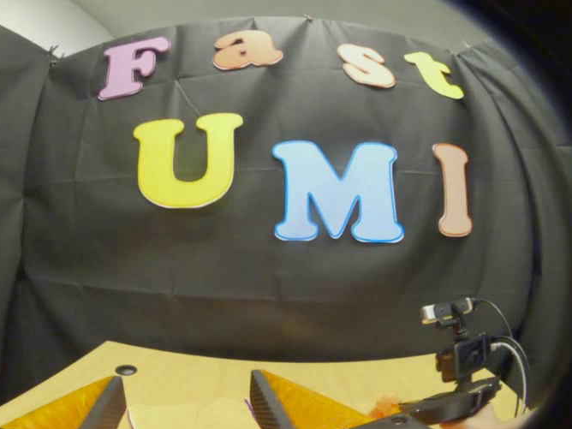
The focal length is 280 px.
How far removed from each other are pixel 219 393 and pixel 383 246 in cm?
63.7

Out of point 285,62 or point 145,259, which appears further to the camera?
point 285,62

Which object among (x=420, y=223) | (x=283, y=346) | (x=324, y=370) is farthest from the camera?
(x=420, y=223)

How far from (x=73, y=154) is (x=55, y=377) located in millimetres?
894

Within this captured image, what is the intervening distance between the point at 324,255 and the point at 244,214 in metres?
0.268

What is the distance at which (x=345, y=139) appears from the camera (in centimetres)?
89.4

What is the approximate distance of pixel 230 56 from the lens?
95.8 centimetres

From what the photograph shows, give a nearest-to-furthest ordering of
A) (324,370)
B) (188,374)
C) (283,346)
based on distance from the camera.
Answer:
(188,374), (324,370), (283,346)

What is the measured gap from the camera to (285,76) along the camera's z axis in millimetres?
937

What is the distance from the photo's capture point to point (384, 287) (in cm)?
77.9

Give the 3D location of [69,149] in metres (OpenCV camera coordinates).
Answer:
(-0.792, -0.333, 0.797)

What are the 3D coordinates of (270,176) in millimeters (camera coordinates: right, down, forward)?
(-44, -130, 835)

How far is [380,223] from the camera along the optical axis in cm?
82.0

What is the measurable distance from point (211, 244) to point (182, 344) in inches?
14.47

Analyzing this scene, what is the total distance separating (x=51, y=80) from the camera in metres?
0.866

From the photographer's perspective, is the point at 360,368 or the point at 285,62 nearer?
the point at 360,368

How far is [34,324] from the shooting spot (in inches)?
24.87

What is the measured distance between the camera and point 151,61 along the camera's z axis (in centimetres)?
93.7

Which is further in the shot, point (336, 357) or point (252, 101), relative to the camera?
point (252, 101)

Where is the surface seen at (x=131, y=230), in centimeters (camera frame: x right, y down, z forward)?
(-47.7, 4.9, 75.4)

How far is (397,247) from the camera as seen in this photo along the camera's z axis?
809 mm

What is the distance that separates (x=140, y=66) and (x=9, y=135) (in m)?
0.680

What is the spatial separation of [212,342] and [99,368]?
13.65 inches
